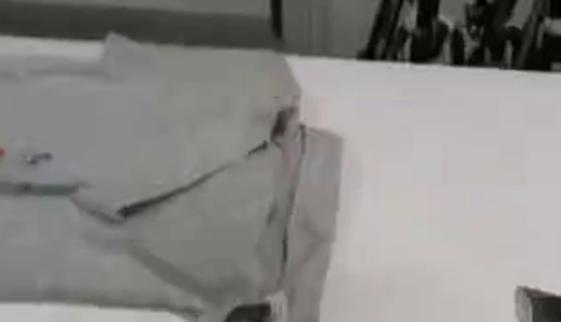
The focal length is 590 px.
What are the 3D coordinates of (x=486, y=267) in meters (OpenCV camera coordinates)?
(0.137, 0.071, 0.369)

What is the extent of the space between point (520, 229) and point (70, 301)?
295 millimetres

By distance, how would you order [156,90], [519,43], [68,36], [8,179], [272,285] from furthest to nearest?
[68,36] > [519,43] > [156,90] > [8,179] > [272,285]

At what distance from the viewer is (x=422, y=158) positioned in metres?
0.48

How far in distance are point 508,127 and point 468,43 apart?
25.56 inches

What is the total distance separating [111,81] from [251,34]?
2.665ft

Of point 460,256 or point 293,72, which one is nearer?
point 460,256

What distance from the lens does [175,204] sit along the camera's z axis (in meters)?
0.42

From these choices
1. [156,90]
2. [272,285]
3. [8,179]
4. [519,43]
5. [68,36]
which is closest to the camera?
[272,285]

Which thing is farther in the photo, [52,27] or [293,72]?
[52,27]

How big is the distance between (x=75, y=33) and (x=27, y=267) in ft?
3.81

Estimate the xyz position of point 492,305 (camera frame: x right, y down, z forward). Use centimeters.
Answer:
(13.0, 8.9, 34.2)

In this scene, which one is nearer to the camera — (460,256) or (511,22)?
(460,256)

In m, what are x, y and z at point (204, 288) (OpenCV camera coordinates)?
(-0.043, 0.075, 0.356)

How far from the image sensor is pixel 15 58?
64.3cm

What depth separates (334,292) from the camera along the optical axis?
0.36 meters

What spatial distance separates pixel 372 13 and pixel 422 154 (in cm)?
98.5

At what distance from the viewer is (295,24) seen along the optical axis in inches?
53.12

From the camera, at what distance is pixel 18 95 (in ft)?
1.88

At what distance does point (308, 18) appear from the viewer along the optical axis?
1365mm

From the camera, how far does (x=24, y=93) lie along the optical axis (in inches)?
22.66

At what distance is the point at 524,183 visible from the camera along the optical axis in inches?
17.69

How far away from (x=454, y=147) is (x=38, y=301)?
0.33 m
